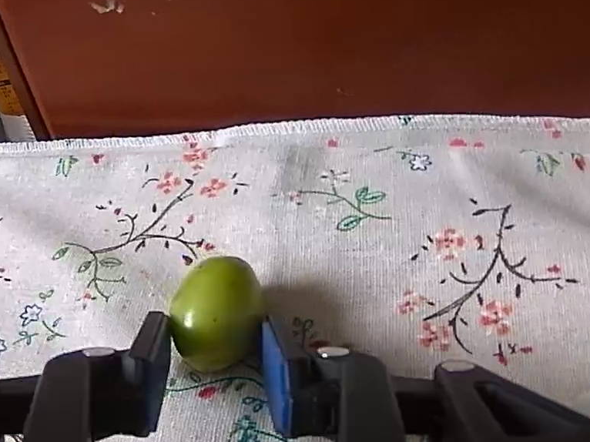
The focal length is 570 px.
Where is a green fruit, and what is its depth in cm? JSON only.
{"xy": [217, 308], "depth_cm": 13.9}
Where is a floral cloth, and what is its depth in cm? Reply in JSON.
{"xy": [564, 256], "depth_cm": 15.6}
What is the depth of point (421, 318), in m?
0.162
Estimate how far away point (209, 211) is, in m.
0.212
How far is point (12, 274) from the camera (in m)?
0.216
